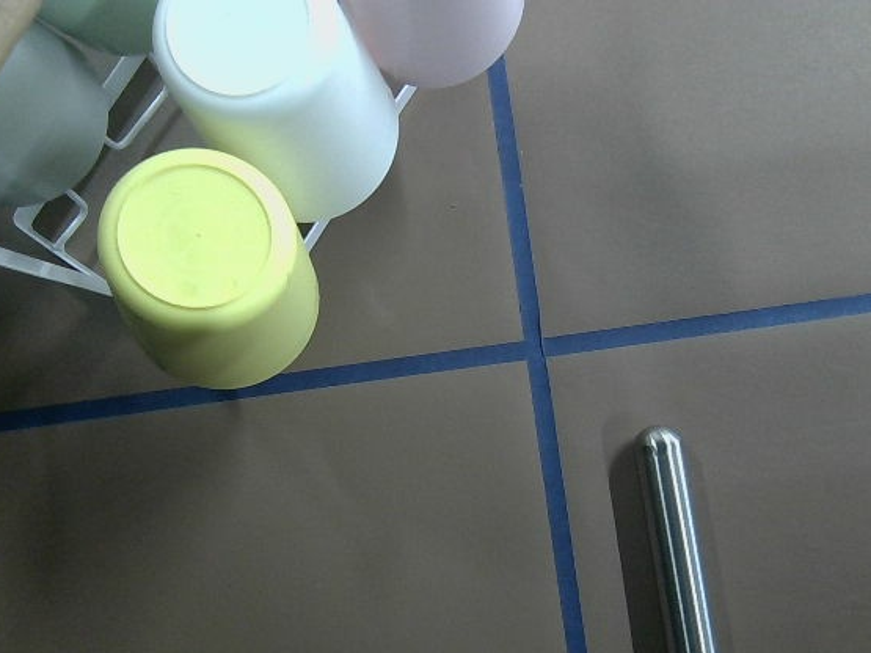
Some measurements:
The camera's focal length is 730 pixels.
[request] Ignore everything else; how wide is the cup near [207, 266]?
[reply] 5.7 cm.
[request] Of the two, the cup near [207, 266] and the metal rod near [664, 470], which is closest to the camera?
[reply] The cup.
